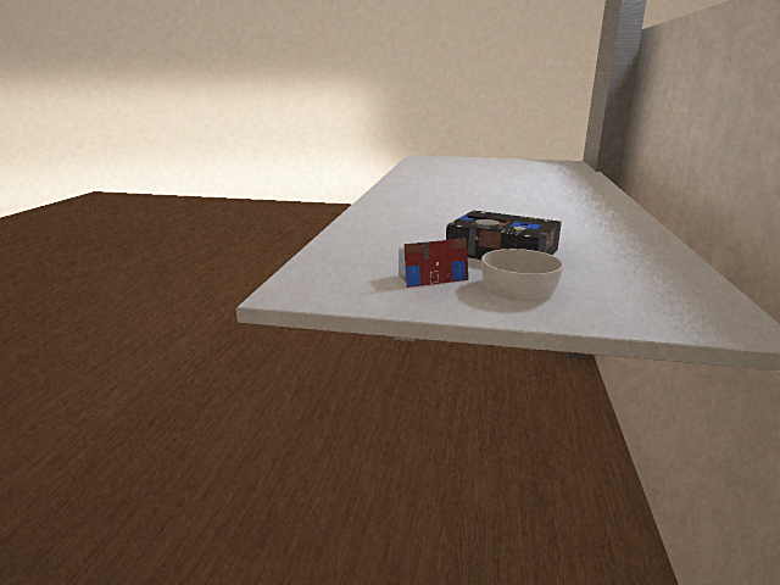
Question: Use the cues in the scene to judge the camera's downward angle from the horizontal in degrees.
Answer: 22°

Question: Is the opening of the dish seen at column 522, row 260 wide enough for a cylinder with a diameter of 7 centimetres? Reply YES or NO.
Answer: YES

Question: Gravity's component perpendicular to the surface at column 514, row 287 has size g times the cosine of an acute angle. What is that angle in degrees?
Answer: 79°

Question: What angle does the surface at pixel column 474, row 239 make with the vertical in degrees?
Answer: 0°

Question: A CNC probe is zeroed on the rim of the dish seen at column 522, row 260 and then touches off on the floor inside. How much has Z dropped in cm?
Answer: 5 centimetres

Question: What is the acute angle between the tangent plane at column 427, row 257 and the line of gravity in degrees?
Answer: 15°

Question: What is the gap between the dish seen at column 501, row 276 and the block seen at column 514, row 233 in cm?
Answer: 5 centimetres

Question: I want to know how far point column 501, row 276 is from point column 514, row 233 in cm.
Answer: 20 centimetres

